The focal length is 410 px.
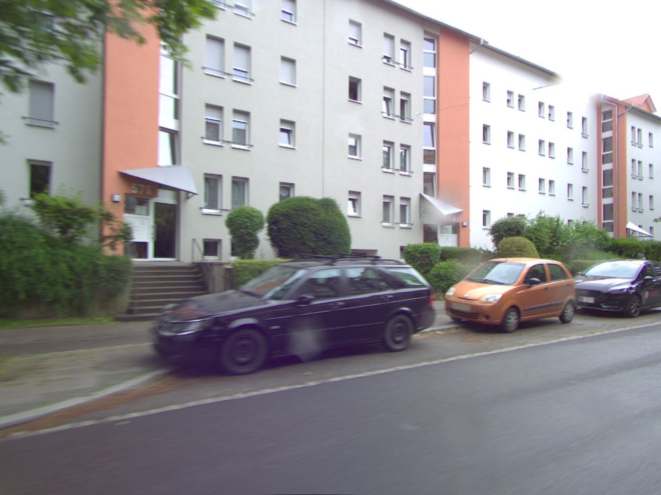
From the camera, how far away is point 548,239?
23316 mm

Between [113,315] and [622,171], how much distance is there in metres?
39.5

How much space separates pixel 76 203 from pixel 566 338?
43.6ft

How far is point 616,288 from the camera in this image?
35.7 ft

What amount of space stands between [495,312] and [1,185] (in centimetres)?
1530

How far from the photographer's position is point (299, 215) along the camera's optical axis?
1371cm

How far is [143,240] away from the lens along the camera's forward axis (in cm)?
1753

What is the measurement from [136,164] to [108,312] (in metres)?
5.75

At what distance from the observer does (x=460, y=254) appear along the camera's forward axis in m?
18.0

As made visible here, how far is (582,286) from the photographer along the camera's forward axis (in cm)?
1130

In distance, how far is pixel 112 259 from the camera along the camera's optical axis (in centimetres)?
1034

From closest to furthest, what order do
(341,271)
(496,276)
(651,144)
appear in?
(341,271) → (496,276) → (651,144)

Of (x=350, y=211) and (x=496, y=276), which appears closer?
(x=496, y=276)

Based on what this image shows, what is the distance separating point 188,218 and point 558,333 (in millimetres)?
12583

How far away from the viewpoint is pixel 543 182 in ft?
99.2

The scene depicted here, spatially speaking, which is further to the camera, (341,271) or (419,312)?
(419,312)

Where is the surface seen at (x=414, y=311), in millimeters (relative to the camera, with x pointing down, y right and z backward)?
(1076, 1464, -7171)

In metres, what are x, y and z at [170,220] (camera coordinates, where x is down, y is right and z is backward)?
(-1.13, -7.06, -17.58)

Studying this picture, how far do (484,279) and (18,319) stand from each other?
34.8 feet

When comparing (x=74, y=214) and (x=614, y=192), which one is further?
(x=614, y=192)

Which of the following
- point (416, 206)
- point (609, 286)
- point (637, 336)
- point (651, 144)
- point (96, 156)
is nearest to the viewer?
point (637, 336)

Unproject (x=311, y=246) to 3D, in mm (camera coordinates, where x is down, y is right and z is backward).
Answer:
(-42, -666, -13850)

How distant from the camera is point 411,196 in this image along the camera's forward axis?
21720mm
